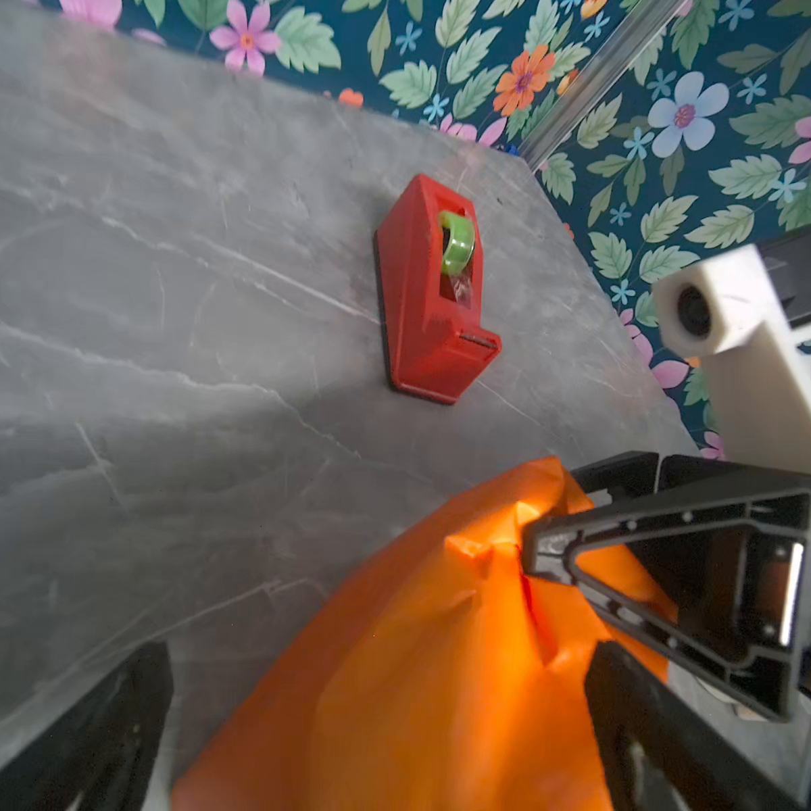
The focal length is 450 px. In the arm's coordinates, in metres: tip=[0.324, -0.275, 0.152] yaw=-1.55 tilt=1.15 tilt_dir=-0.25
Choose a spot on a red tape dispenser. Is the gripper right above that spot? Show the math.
Red tape dispenser: at (439, 347)
Going straight down, the gripper lands at: (209, 715)
Error right in the image ≈ 0.091 m
Error up in the image ≈ 0.188 m
Image right, in the arm's axes = (cos(yaw), sin(yaw)) = (cos(-1.55), sin(-1.55)) = (0.021, -1.000)
Image up, in the arm's axes = (-sin(yaw), cos(yaw)) = (1.000, 0.021)
Move = error right · image right + error up · image up = 0.091 · (0.021, -1.000) + 0.188 · (1.000, 0.021) = (0.190, -0.087) m
New position = tip + move = (0.324, -0.275) + (0.190, -0.087) = (0.514, -0.362) m
Distance to move = √(0.190² + (-0.087)²) = 0.209 m
Lined up (within 0.02 m)? 0.209 ≥ 0.02, so no
